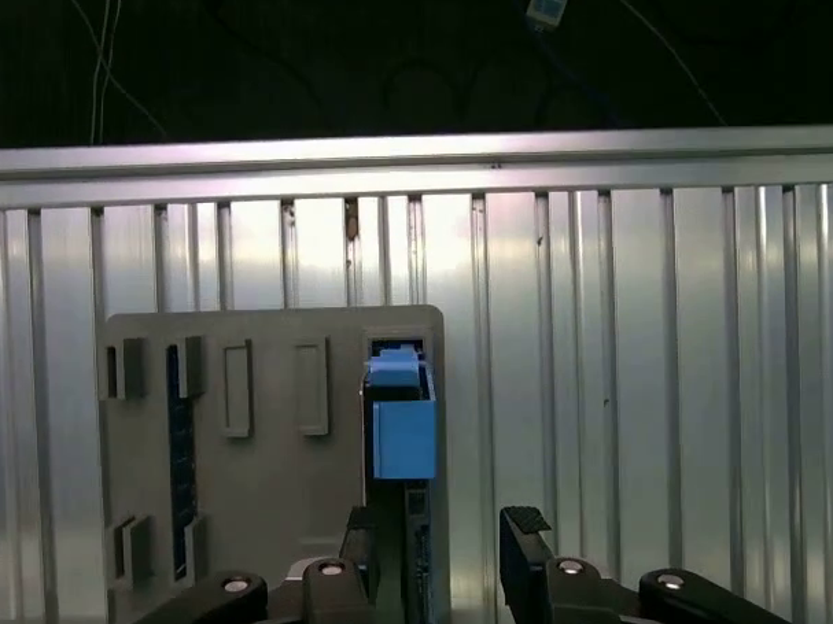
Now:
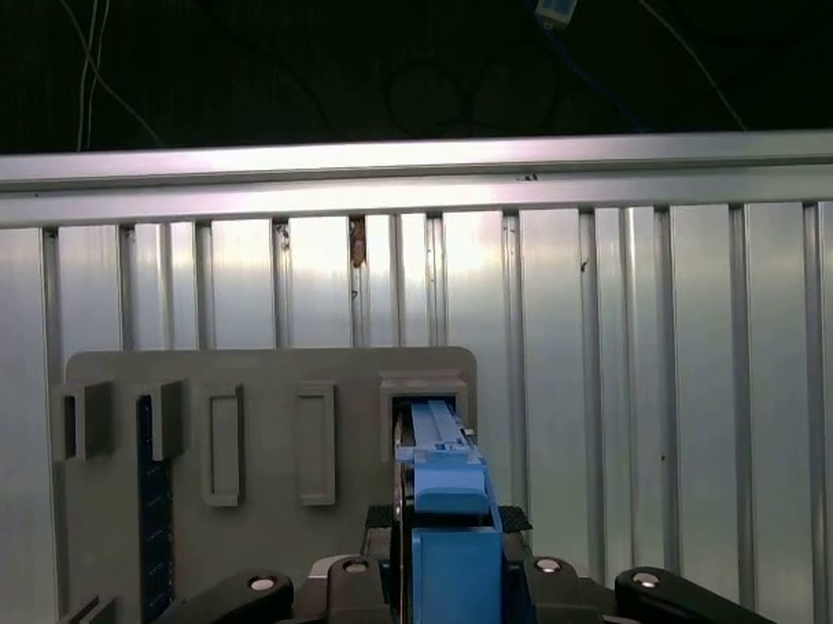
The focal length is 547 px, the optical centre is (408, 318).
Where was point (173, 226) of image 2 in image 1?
[199, 207]
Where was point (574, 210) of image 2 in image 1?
[531, 193]
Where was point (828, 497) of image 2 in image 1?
[742, 434]
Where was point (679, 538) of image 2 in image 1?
[619, 468]
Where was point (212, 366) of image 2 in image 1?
[225, 323]
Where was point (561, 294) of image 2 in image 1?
[520, 264]
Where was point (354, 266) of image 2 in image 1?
[349, 240]
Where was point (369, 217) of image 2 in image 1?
[361, 199]
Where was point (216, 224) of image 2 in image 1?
[234, 204]
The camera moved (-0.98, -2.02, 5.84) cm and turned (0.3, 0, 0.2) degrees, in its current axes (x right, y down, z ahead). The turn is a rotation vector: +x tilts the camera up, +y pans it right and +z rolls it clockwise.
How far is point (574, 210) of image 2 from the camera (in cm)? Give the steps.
Same point in image 1: (531, 193)
Lens distortion: small
Without the rotation = (531, 193) rotated by (-0.3, 0, -0.2) degrees = (530, 196)
Disparity in x = 530 - 574 = -44 px
Pixels from centre = 530 - 408 = 122 px
Depth = (focal length * move right - pixels from centre * move ahead) / disparity = (547 * (-0.98) - 122 * 5.84) / (-44) = (-536.06 - 712.48) / (-44) = -1248.54 / (-44) = 28.4 cm
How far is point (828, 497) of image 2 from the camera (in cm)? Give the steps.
Same point in image 1: (742, 434)
Lens distortion: small
Without the rotation = (742, 434) rotated by (-0.3, 0, -0.2) degrees = (743, 436)
Disparity in x = 743 - 828 = -85 px
Pixels from centre = 743 - 408 = 335 px
Depth = (focal length * move right - pixels from centre * move ahead) / disparity = (547 * (-0.98) - 335 * 5.84) / (-85) = (-536.06 - 1956.4) / (-85) = -2492.46 / (-85) = 29.3 cm
